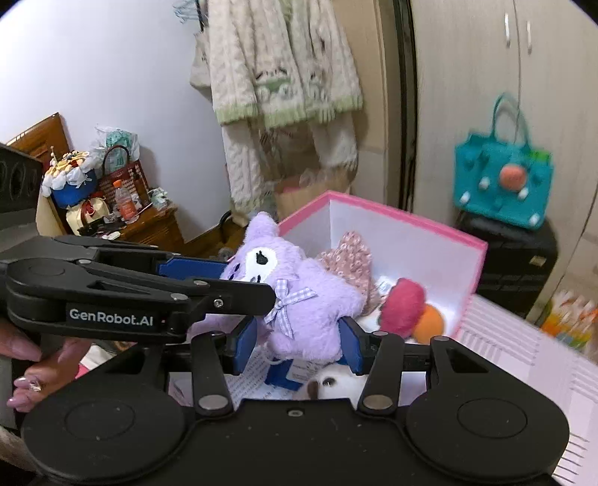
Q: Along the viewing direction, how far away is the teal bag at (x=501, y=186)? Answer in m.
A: around 0.574 m
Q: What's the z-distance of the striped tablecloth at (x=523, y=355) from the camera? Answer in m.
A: around 0.229 m
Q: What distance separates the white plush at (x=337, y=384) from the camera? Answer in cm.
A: around 18.3 cm
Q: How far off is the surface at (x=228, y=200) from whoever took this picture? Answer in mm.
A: around 1531 mm
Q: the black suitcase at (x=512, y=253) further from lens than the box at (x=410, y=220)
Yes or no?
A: yes
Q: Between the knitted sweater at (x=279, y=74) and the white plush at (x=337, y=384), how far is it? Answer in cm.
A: around 83.8 cm
